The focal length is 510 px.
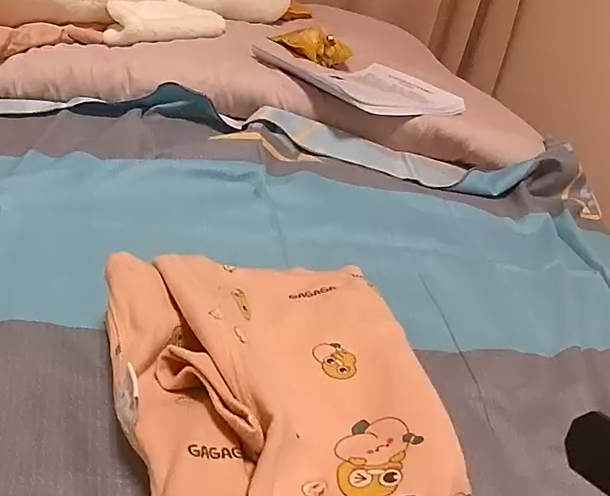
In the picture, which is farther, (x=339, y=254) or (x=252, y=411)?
(x=339, y=254)

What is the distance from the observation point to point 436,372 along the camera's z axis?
0.350 metres

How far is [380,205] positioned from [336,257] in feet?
0.433

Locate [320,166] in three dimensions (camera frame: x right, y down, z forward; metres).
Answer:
(0.020, -0.094, 0.583)

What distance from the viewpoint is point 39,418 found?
0.720ft

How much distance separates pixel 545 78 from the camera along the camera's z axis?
1471mm

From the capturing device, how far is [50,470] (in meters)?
0.199

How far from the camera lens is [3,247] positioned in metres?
0.322

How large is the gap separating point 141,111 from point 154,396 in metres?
0.462

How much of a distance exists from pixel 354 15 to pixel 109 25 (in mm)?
760

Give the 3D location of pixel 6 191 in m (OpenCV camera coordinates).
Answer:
(-0.244, -0.057, 0.372)

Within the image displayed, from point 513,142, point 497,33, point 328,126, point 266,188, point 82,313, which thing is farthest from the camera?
point 497,33

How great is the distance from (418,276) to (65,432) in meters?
0.327

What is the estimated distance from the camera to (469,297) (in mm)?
447

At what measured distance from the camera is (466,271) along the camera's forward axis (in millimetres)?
487

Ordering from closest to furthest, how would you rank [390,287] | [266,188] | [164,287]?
1. [164,287]
2. [390,287]
3. [266,188]

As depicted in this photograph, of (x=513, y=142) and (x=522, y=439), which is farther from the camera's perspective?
(x=513, y=142)

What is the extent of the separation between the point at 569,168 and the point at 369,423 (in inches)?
26.06

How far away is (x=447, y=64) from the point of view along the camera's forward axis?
5.189ft

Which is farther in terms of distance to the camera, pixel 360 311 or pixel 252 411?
pixel 360 311

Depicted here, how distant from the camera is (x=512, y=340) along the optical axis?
0.415m

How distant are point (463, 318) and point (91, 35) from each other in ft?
2.123

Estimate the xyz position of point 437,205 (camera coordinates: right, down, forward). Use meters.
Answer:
(0.158, -0.054, 0.589)
